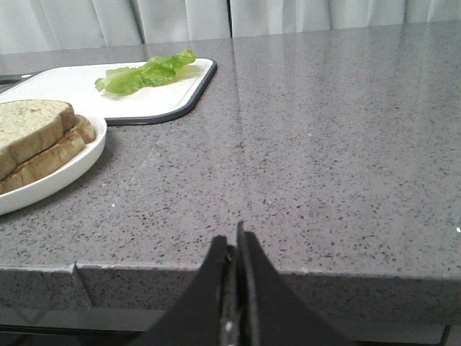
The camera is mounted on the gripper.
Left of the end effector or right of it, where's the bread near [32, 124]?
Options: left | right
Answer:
left
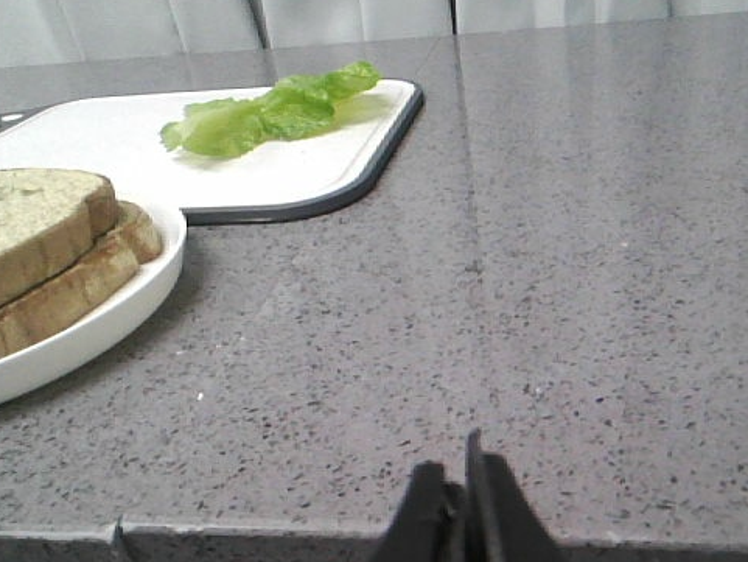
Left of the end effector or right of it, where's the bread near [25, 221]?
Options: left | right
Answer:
left
